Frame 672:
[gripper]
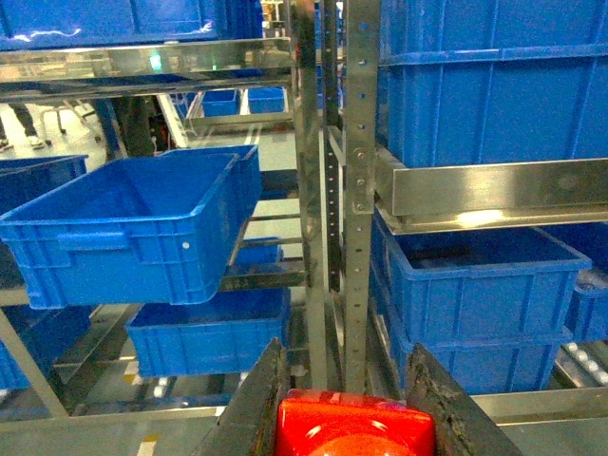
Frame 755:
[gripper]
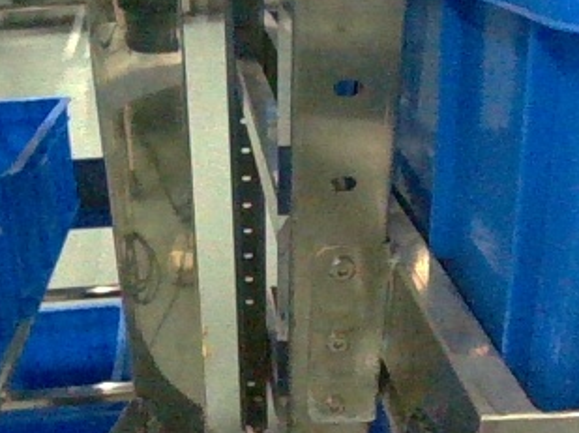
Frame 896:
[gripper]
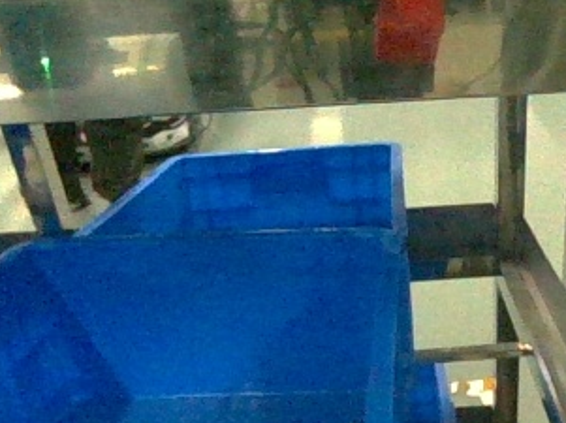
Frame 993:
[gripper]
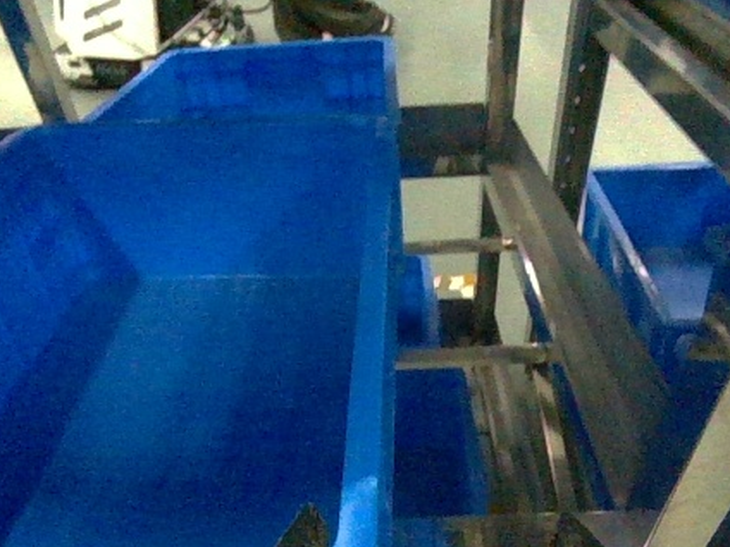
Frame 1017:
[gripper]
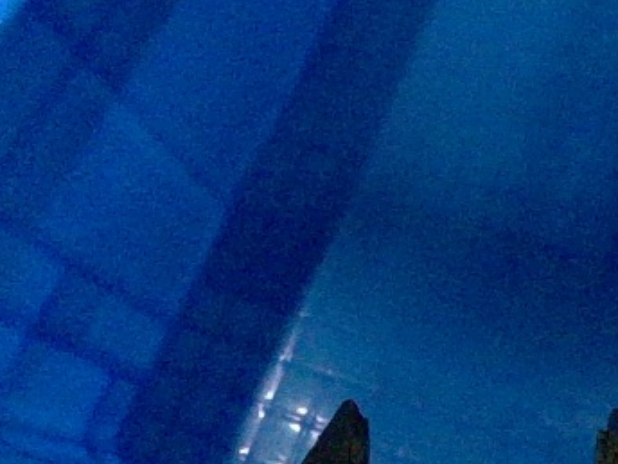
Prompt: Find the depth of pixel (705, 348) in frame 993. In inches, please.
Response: 12.7in from the camera.

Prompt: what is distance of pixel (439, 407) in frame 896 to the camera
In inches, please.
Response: I'd estimate 41.6in.

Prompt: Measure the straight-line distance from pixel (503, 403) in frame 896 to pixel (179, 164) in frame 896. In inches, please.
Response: My estimate is 23.6in.

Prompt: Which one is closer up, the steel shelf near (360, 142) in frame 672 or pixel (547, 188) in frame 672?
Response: Pixel (547, 188) in frame 672 is in front.

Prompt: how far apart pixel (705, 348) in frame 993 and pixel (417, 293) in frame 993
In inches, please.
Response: Just about 30.3in.

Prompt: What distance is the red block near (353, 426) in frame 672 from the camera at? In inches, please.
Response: About 3.0in.

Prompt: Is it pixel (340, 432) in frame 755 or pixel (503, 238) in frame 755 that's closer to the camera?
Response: I'd say pixel (503, 238) in frame 755.

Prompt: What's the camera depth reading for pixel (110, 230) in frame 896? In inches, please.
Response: Approximately 32.4in.

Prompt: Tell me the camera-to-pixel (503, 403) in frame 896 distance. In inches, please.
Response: It's 43.9in away.

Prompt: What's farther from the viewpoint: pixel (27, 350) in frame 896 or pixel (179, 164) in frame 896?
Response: It would be pixel (179, 164) in frame 896.

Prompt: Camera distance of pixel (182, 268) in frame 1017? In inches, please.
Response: Estimated at 14.2in.

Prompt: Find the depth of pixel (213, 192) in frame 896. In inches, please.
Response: Roughly 41.6in from the viewpoint.

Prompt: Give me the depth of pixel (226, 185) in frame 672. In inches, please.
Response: The depth is 31.0in.

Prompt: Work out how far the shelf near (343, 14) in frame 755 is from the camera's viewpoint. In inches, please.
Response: 12.7in.

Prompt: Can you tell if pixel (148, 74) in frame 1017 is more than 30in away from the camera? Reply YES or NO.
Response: NO

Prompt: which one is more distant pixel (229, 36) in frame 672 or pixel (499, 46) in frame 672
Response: The farther one is pixel (229, 36) in frame 672.

